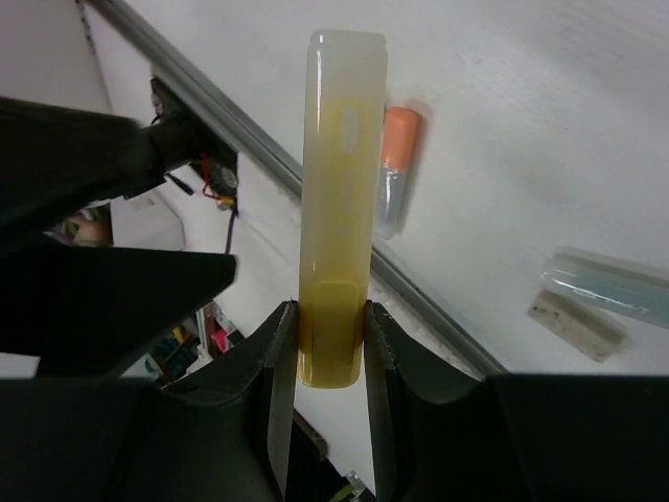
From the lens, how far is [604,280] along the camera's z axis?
23.5 cm

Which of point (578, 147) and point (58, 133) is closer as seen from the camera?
point (58, 133)

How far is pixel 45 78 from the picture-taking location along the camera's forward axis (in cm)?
66.1

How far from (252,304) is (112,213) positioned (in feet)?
0.975

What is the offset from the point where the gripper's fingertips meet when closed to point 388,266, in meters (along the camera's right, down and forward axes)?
(0.055, -0.005, 0.244)

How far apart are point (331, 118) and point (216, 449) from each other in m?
0.087

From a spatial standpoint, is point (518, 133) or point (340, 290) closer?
point (340, 290)

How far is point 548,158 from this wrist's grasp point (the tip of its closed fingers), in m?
0.167

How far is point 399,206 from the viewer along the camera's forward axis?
334 millimetres

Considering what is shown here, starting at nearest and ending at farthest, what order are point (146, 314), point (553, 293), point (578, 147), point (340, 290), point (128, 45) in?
point (340, 290) → point (146, 314) → point (578, 147) → point (553, 293) → point (128, 45)

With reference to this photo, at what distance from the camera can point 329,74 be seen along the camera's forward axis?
11.0 cm

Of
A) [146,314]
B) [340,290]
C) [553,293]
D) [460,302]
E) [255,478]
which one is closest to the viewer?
[255,478]

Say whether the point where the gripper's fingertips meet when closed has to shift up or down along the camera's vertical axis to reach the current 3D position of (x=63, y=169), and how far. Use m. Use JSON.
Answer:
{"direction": "up", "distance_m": 0.036}

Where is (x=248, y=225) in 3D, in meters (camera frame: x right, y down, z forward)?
(-0.116, -0.033, 0.581)

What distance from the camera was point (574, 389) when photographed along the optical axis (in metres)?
0.033

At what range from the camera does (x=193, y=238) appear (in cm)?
79.4

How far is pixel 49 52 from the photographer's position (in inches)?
25.25

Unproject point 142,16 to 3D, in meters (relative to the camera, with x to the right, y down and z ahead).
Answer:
(-0.237, -0.293, 0.513)

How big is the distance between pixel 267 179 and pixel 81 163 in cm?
40.1

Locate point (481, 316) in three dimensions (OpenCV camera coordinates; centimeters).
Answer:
(12.3, 5.5, 33.5)

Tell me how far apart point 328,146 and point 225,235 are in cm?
57.3

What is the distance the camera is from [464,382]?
7.3 cm

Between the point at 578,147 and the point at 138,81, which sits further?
the point at 138,81

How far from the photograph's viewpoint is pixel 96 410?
0.105ft

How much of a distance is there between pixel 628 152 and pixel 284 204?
340mm

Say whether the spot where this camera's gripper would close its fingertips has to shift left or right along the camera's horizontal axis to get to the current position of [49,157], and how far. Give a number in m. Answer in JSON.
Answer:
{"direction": "left", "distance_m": 0.055}

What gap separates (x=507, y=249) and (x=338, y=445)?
2.023 feet
